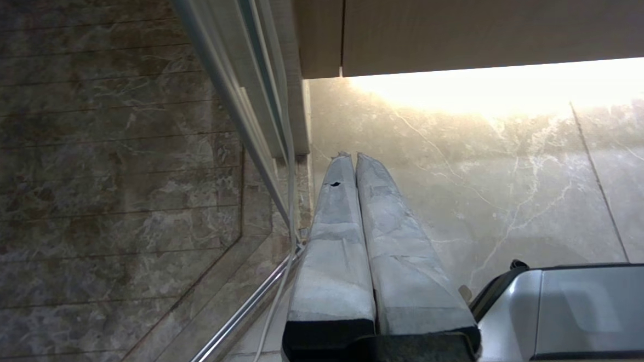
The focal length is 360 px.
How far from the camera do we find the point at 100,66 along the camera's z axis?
0.238m

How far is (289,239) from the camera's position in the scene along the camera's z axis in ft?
0.661

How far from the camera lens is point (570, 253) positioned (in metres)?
0.191

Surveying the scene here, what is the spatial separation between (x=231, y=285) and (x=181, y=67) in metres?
0.146

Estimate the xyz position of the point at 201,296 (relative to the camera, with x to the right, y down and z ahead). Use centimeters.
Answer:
(-6.5, 6.3, 19.3)

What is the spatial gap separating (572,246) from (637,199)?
49mm

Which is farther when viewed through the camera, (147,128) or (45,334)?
(147,128)

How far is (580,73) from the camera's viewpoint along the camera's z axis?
0.226 meters

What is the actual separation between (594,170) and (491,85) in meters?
0.076

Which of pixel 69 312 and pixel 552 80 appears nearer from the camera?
pixel 69 312

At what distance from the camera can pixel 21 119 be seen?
0.224 metres

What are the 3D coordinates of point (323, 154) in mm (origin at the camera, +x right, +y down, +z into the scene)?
(1, -15, 210)

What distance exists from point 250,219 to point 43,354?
12.4 cm

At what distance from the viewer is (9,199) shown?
0.208 metres

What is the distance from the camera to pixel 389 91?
8.89 inches

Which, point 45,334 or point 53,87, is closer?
point 45,334

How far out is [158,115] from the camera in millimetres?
228

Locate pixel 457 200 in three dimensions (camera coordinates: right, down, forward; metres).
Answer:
(0.076, 0.011, 0.203)

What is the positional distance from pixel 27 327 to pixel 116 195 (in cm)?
8.0

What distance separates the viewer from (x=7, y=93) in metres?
0.230

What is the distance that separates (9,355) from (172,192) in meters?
0.113
